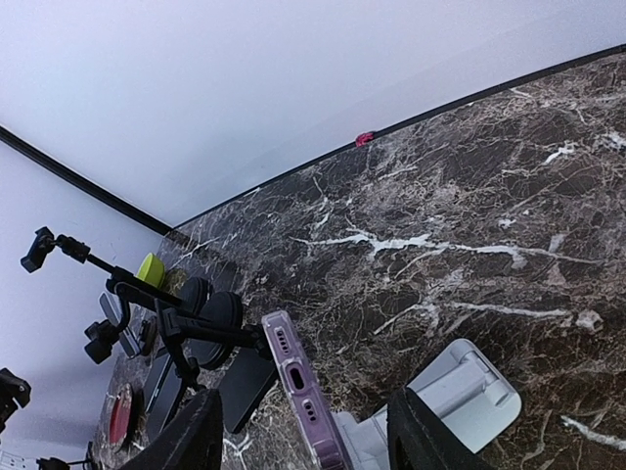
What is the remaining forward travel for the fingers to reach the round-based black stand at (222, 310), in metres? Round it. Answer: 0.28 metres.
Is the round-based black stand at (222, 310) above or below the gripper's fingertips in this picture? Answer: Above.
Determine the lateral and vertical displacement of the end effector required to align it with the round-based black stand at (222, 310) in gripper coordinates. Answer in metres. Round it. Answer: 0.11 metres to the left and 0.19 metres down.
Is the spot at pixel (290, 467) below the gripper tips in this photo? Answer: Yes.
